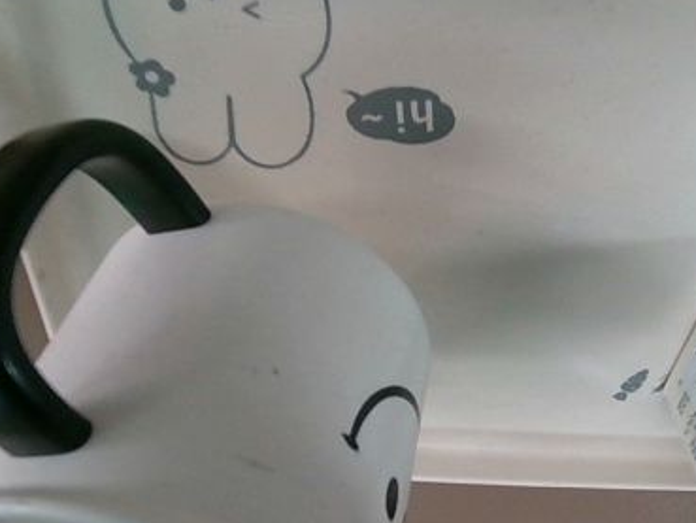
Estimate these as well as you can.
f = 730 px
Does the white smiley mug at (195, 467) sit beyond the 4.7 cm mark from the camera?
Answer:
Yes
depth check: point (591, 57) vs point (223, 391), which is farther
Reply in plain English.
Answer:
Of point (591, 57) and point (223, 391), the more remote from the camera is point (591, 57).
Depth of point (172, 516) from the viewer (centimetres)? Reply in plain English.
Answer:
The z-distance from the camera to point (172, 516) is 10.9 cm.
